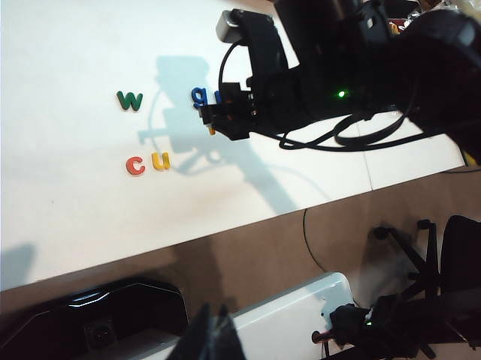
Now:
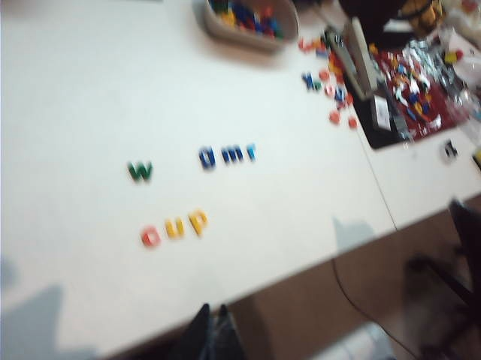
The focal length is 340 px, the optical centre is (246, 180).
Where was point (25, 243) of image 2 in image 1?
[7, 155]
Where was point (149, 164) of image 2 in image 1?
[140, 96]
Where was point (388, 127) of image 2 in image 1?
hidden
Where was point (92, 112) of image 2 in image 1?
[84, 28]
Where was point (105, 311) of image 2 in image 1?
[86, 232]
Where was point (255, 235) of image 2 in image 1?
[239, 180]
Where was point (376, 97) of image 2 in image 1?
hidden
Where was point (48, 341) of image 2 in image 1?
[27, 254]
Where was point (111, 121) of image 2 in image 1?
[103, 41]
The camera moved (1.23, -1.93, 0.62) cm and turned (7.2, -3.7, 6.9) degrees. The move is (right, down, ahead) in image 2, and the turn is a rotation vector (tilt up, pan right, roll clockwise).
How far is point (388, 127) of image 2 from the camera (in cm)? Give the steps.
Match in image 1: hidden, so can't triangulate
Depth by eye ≈ 74.6 cm
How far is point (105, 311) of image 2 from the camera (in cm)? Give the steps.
Match in image 1: (86, 232)
Lens distortion: small
With the camera's turn undone = (86, 232) rotated by (-7.2, 3.7, -6.9) degrees = (118, 293)
Disparity in y = 293 − 311 = -18 px
Pixels from centre = 293 − 180 = 113 px
Depth = (focal length × move down − pixels from centre × move ahead) ÷ disparity = (340 × (-1.93) − 113 × 0.62) ÷ (-18) = (-656.2 − 70.06) ÷ (-18) = -726.26 ÷ (-18) = 40.3 cm
